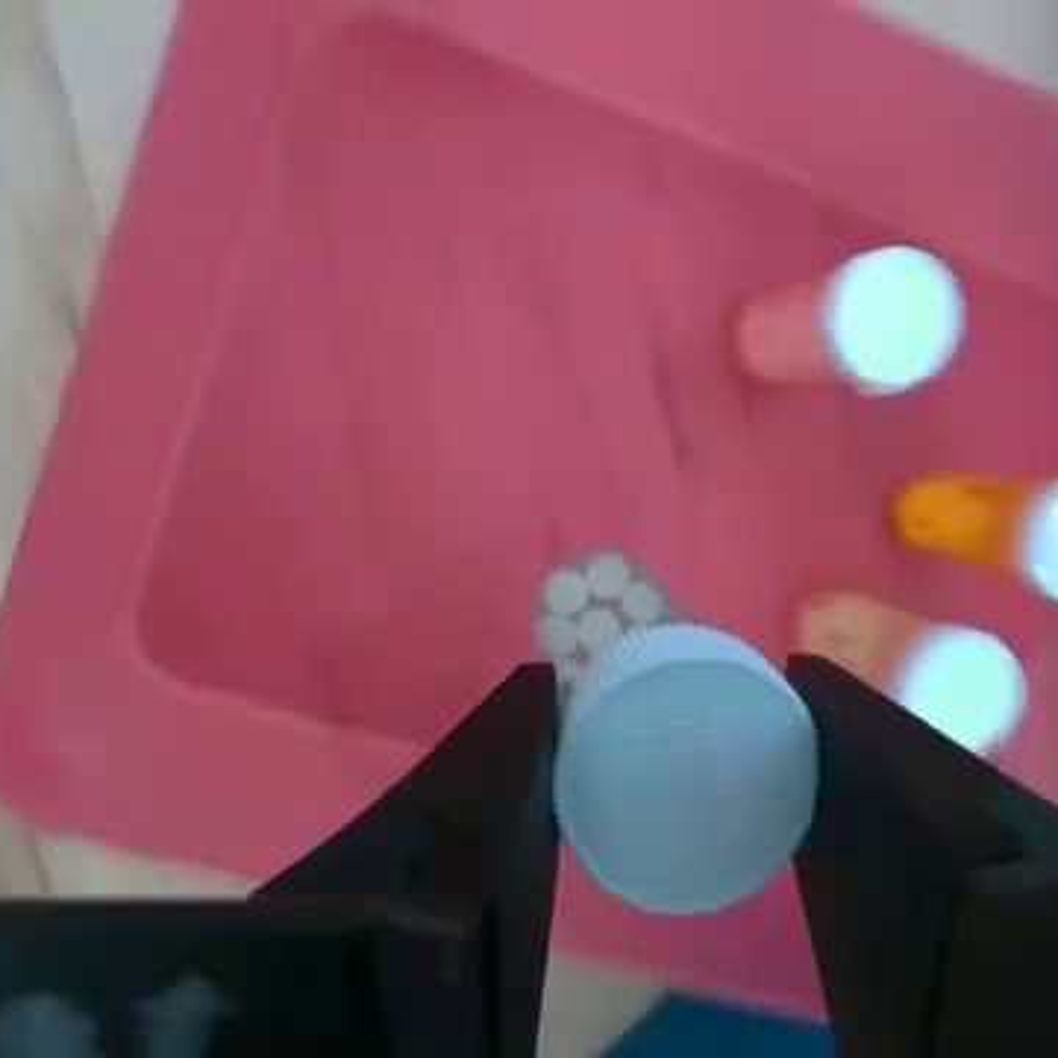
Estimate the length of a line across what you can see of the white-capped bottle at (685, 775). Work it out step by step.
Physical span ≈ 2.8 cm
Edge pixels: (673, 915), (699, 628)
Span in the image = √((699 - 673)² + (915 - 628)²) = 288 px
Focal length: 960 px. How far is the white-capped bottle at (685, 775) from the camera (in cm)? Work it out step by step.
Distance = focal length × physical span / span in the image = 960 × 2.8 / 288 = 9.3 cm
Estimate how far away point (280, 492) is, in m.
0.236
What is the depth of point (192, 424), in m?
0.230
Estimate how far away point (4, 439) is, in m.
0.223
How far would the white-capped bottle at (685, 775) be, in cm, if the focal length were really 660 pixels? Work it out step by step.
Distance = focal length × physical span / span in the image = 660 × 2.8 / 288 = 6.4 cm
